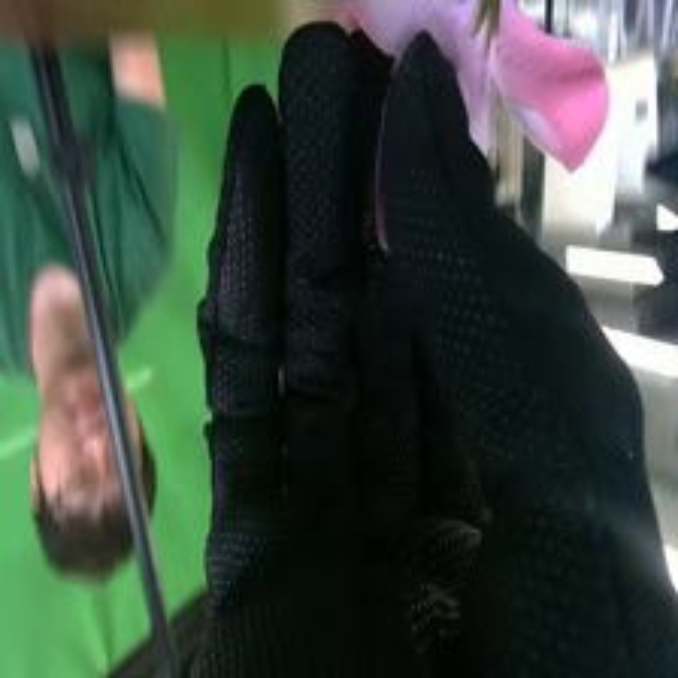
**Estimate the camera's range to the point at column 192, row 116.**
From the lens, the point at column 192, row 116 is about 1.221 meters away.

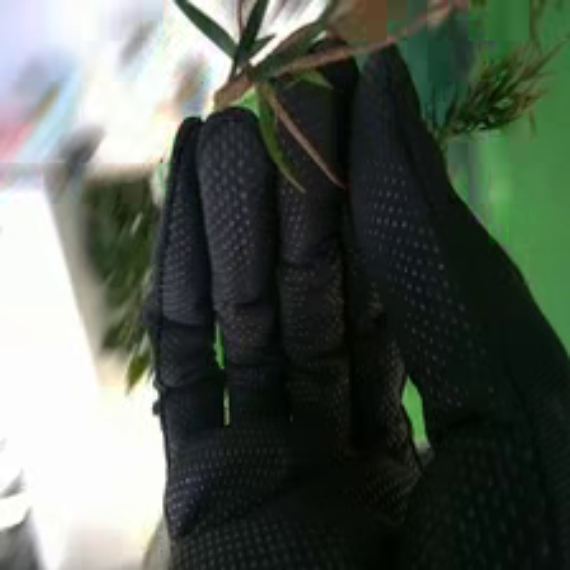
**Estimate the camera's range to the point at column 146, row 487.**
From the lens, the point at column 146, row 487 is about 3.345 meters away.

